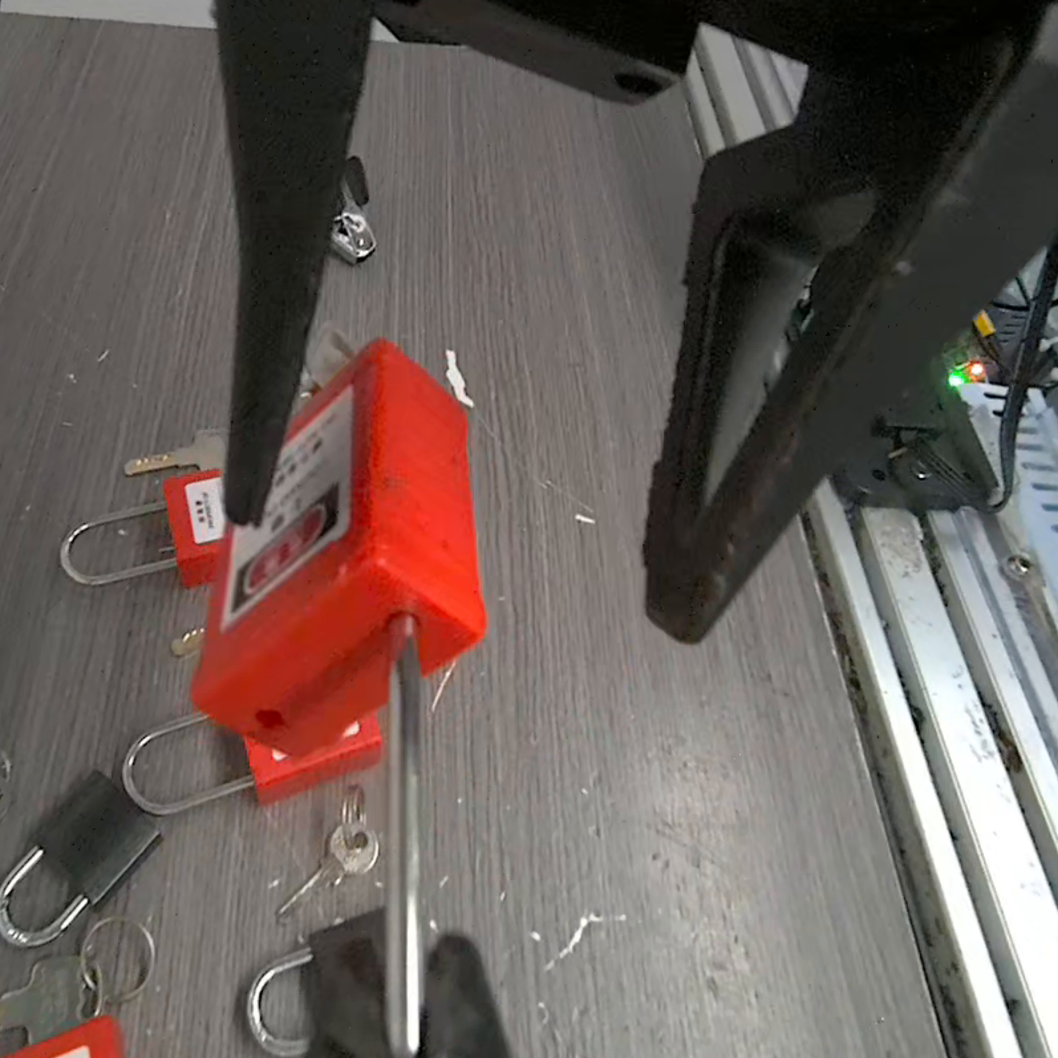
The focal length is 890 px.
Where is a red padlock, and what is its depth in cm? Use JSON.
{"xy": [361, 551], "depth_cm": 10.3}
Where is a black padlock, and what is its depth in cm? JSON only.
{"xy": [96, 834], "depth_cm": 28.9}
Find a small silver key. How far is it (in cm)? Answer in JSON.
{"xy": [353, 844], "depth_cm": 30.3}
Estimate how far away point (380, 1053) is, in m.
0.074
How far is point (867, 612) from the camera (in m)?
0.367
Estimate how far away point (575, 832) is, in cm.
31.1
